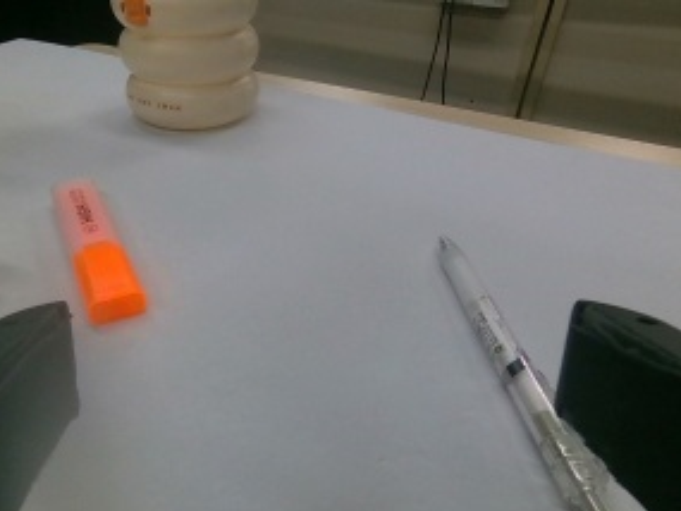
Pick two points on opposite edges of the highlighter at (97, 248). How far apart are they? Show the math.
Real span ≈ 2.3 cm
Endpoints: (71, 257), (121, 241)
Apparent span = √((121 - 71)² + (257 - 241)²) = 52 px
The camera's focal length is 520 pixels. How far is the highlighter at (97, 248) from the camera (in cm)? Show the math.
Distance = focal length × real span / apparent span = 520 × 2.3 / 52 = 23.0 cm
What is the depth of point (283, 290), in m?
0.233
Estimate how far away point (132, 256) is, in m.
0.253
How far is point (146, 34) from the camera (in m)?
0.347
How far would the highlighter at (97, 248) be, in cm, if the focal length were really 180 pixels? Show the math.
Distance = focal length × real span / apparent span = 180 × 2.3 / 52 = 8.0 cm
